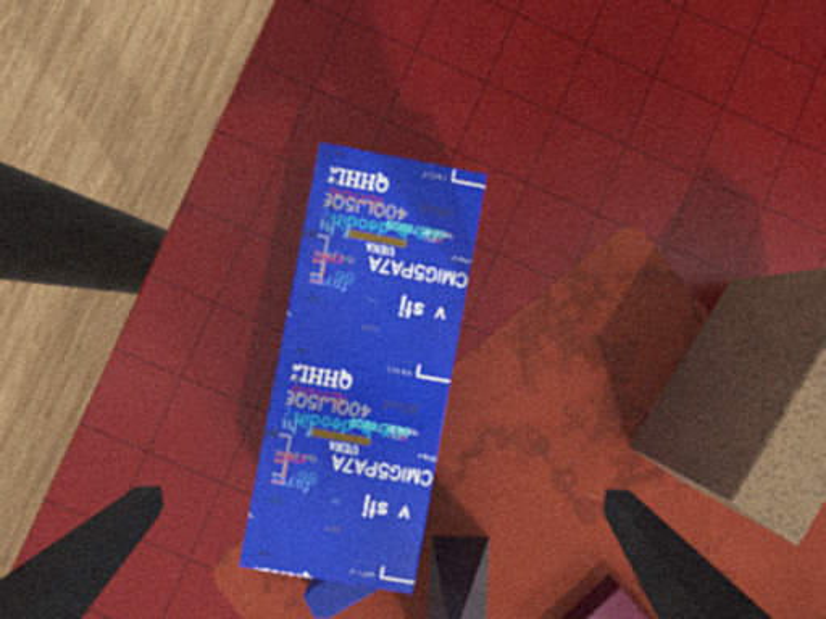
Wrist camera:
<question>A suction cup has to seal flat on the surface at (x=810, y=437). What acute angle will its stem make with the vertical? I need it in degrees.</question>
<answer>0 degrees.</answer>
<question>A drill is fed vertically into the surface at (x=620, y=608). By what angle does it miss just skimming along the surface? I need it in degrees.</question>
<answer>90 degrees.</answer>
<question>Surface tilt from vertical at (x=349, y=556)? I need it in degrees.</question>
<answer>90 degrees.</answer>
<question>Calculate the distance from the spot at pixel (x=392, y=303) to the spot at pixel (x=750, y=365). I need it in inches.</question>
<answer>5.8in.</answer>
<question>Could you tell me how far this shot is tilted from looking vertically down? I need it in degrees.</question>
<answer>3 degrees.</answer>
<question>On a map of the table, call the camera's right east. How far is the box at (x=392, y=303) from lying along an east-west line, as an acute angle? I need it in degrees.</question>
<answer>80 degrees.</answer>
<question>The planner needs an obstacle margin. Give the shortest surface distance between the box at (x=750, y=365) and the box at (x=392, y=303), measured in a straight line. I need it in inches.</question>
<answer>3.9in.</answer>
